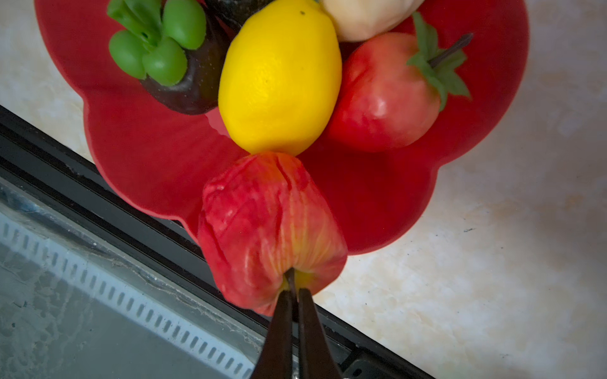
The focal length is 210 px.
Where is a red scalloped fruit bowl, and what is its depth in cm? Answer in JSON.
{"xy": [159, 152], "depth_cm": 15.5}
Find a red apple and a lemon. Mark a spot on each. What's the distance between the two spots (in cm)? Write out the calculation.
Red apple: at (268, 228), depth ~ 8.3 cm
Lemon: at (281, 74), depth ~ 9.8 cm
Offset across the image ~ 6.3 cm
Depth offset = 9.8 - 8.3 = 1.5 cm
Total distance = sqrt(offset across the image**2 + depth offset**2) = sqrt(6.3**2 + 1.5**2) = 6.5 cm
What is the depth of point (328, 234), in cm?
9.5
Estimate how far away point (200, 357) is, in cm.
23.4
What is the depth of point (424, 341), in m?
0.207
